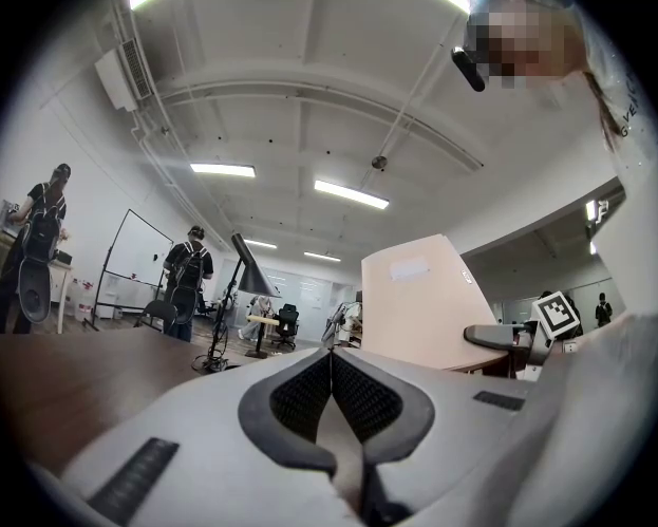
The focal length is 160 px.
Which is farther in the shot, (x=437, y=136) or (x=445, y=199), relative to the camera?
(x=445, y=199)

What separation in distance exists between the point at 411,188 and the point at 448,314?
3.678 meters

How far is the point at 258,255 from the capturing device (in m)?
6.289

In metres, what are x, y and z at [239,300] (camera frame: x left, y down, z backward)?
(3.437, 1.402, -5.571)

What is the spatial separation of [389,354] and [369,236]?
5394 mm

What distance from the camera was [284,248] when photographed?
6603 millimetres

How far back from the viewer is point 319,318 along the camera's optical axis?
238.82 inches

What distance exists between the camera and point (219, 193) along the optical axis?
4209mm

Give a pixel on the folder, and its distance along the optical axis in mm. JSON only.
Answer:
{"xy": [420, 302], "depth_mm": 286}

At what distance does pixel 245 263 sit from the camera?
0.560m

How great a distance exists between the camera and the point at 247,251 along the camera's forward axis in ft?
1.915

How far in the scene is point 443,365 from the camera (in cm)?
18.5

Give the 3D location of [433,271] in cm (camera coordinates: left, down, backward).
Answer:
(-22.9, 1.8, -31.2)

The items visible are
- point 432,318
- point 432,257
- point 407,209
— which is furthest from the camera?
point 407,209

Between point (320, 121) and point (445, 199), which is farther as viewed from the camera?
point (445, 199)

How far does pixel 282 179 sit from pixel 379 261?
390.1cm

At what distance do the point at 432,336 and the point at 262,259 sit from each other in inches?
264.37

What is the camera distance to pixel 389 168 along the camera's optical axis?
2.766 meters
